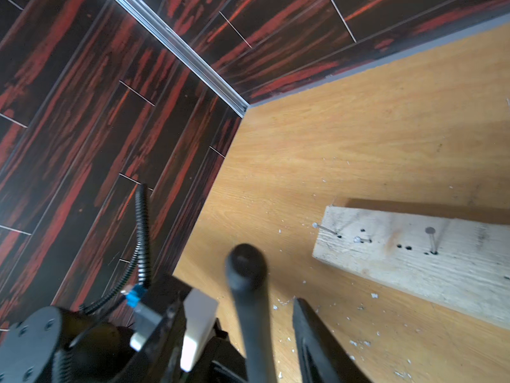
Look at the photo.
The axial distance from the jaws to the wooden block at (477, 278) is 7.9 cm.
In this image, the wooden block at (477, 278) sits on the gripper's right.
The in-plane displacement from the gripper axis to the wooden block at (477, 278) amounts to 21.9 cm to the right and 6.5 cm down.
